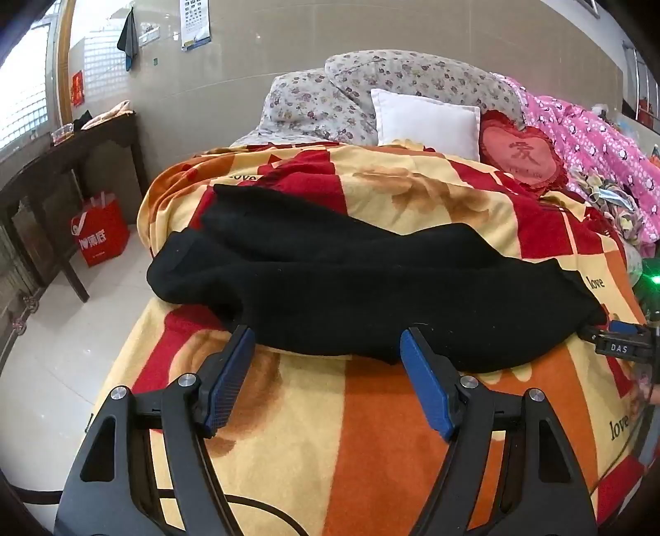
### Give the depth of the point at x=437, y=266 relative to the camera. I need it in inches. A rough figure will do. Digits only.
9

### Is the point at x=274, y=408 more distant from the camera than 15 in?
no

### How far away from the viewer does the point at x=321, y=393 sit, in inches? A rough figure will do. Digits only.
7

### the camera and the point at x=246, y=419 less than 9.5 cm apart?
no

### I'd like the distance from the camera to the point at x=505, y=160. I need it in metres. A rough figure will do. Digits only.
0.68

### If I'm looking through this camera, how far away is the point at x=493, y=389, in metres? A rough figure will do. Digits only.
0.16

